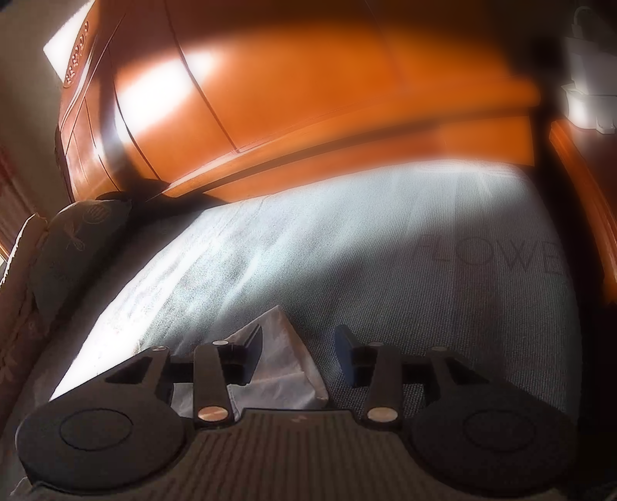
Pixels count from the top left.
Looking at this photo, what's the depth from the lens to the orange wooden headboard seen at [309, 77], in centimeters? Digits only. 25.2
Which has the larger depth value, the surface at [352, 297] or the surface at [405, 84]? surface at [405, 84]
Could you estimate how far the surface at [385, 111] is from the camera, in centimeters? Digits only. 22.8
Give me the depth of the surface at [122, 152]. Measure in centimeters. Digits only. 54.5
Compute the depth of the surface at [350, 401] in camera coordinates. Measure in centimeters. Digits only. 11.7
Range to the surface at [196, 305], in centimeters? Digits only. 27.4
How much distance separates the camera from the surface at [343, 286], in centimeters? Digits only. 18.4
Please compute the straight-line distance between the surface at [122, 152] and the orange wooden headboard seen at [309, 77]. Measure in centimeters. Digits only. 51.7
